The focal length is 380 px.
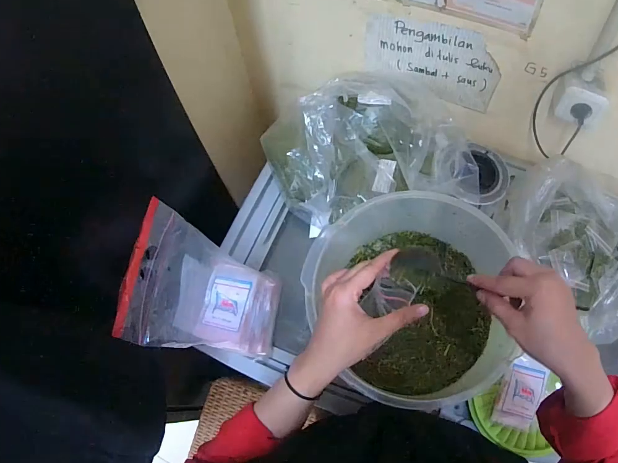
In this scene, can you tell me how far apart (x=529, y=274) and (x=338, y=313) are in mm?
171

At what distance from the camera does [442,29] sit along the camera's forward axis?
0.52 m

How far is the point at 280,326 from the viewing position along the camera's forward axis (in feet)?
2.07

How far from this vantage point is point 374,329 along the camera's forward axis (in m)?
0.33

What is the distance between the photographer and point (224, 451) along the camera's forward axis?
0.34 metres

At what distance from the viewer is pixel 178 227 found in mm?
532

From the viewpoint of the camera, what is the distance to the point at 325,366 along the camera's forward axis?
0.33m

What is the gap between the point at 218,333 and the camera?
1.753 feet

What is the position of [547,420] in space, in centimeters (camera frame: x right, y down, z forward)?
(23.9, 20.8, 30.7)

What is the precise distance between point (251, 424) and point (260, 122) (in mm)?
741

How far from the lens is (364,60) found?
2.125 feet

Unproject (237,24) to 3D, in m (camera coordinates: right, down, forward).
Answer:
(-0.155, -0.416, 0.690)

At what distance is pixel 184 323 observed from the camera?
0.52m

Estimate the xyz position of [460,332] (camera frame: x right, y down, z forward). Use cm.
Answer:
(19.4, 13.8, 46.3)
